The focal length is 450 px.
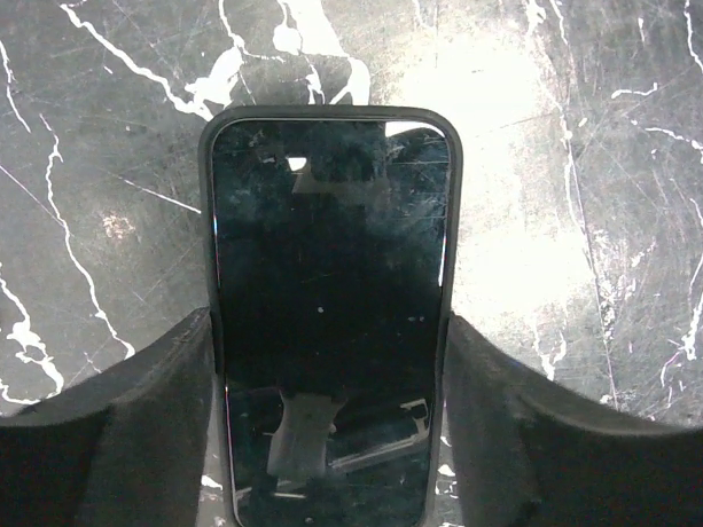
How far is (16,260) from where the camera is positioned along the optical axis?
0.469 ft

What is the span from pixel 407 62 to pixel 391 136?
0.024 meters

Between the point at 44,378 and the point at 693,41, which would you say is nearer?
the point at 693,41

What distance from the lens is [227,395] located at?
0.142 m

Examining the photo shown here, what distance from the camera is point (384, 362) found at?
0.141m

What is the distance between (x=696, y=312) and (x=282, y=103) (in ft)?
0.495

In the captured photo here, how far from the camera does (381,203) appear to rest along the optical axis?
129 millimetres

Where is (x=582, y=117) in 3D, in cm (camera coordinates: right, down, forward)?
(6.8, -4.3, 13.5)

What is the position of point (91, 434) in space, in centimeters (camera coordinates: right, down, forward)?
(-4.0, 2.7, 6.7)

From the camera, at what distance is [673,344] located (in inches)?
6.09

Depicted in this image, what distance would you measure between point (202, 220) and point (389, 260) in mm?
56

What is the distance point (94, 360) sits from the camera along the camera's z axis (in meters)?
0.153

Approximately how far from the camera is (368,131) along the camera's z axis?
124mm

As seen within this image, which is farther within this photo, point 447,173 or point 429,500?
point 429,500

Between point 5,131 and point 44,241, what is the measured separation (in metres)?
0.035

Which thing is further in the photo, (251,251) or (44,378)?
(44,378)

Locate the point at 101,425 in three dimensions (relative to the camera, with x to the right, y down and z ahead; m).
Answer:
(-0.040, 0.026, 0.070)

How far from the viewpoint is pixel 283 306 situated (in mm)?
135

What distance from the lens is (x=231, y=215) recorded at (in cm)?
12.8
